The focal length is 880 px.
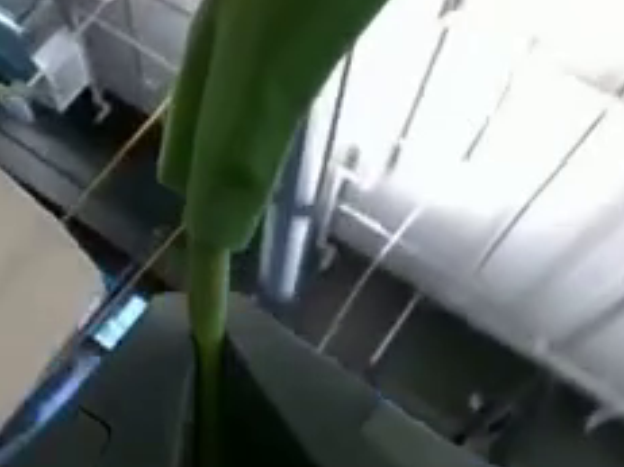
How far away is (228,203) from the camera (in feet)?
0.29

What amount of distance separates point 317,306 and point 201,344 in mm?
3681

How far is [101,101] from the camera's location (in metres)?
5.38

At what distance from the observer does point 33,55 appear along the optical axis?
14.979ft

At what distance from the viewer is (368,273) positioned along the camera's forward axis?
3.85 meters

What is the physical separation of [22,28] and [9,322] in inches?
177.41

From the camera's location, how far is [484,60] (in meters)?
2.59

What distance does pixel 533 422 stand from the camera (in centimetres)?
380.0

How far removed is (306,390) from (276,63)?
3.0 centimetres

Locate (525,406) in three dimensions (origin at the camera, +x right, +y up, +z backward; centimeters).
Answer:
(82.3, -68.7, -380.9)

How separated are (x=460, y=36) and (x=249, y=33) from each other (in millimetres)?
2568

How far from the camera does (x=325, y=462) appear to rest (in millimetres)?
68

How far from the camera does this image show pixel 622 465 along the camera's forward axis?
381.6 cm

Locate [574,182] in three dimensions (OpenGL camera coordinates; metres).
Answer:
(0.767, 0.161, -2.858)

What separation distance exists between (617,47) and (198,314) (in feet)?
7.89

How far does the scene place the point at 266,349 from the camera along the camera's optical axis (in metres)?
0.09

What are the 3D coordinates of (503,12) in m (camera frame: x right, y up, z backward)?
(0.484, 0.581, -2.399)
